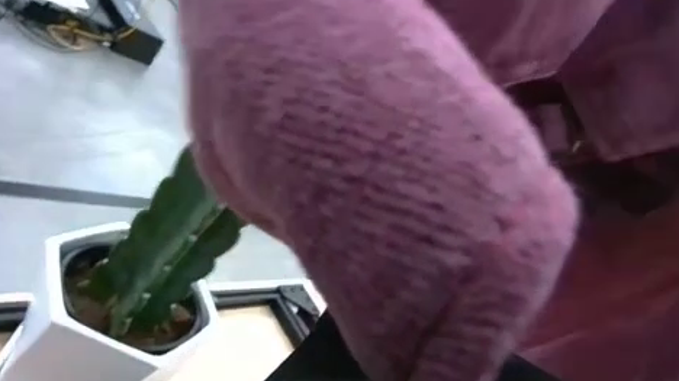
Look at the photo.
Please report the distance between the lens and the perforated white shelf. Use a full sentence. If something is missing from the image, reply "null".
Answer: null
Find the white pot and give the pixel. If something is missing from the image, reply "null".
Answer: column 38, row 342
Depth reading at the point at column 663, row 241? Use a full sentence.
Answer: The distance from the camera to the point at column 663, row 241 is 137 millimetres.
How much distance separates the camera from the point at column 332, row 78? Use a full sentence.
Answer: Along the camera's viewing axis, the point at column 332, row 78 is 66 millimetres out.
